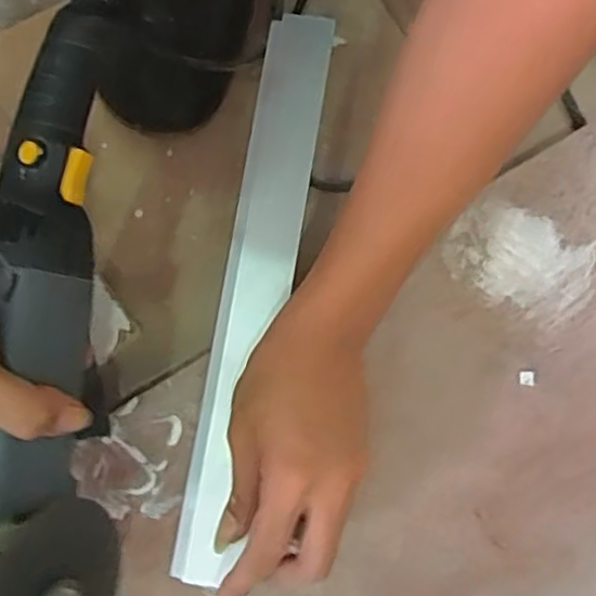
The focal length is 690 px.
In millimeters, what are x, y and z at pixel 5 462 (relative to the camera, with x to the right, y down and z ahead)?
(-138, 77, 323)

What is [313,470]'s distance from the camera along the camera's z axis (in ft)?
1.19

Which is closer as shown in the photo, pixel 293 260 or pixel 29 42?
pixel 293 260

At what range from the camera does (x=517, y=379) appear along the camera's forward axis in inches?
17.86

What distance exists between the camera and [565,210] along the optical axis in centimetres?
47.3

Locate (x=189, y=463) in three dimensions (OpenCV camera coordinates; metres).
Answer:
(-0.070, 0.106, 0.443)

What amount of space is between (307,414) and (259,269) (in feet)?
0.38

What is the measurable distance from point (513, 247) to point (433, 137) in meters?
0.16

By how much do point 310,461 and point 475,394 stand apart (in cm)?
14.2

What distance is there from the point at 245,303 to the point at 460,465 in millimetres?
170

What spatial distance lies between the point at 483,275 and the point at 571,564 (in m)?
0.18

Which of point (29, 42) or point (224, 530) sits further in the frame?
point (29, 42)

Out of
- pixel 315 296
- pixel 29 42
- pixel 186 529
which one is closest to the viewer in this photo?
pixel 315 296

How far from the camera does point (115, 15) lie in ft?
1.21

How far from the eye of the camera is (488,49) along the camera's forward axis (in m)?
0.31

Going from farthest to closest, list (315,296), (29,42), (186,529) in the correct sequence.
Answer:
(29,42) > (186,529) > (315,296)

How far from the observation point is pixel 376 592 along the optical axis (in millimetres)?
430

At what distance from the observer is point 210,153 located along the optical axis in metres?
0.53

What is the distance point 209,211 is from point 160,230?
3.9 centimetres

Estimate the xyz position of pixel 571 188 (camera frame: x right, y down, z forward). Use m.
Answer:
(0.185, -0.075, 0.476)

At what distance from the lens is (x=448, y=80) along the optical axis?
32.1 centimetres

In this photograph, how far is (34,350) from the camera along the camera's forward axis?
12.96 inches

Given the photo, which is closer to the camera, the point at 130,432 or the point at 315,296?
the point at 315,296
